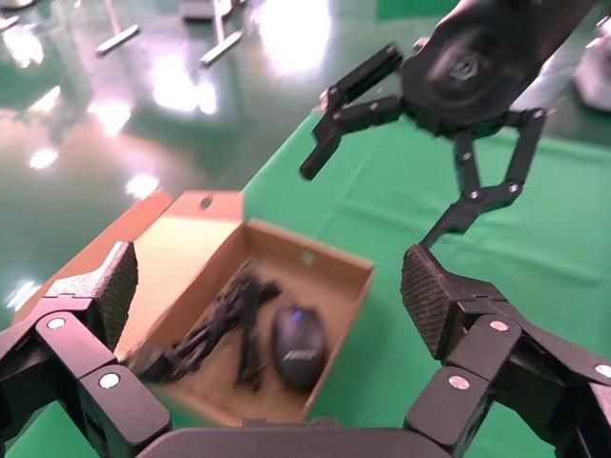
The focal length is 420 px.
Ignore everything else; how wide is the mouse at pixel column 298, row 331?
Around 6 centimetres across.
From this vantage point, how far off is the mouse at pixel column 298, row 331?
That's 45 centimetres.
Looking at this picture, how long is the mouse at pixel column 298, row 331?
Around 9 centimetres, longest side.
